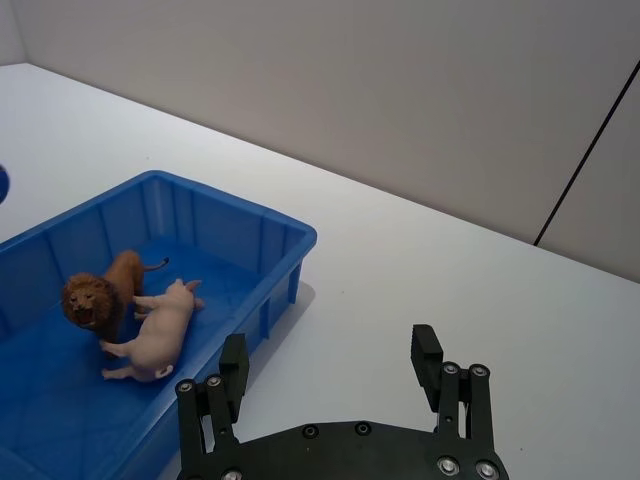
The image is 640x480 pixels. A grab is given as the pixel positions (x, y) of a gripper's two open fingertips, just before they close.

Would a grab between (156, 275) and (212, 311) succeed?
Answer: No

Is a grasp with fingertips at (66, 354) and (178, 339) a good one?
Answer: No

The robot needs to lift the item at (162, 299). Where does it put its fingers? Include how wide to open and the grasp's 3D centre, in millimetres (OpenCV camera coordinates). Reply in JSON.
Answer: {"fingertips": [[85, 344], [147, 260]], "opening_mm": 86, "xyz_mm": [-143, 41, 284]}

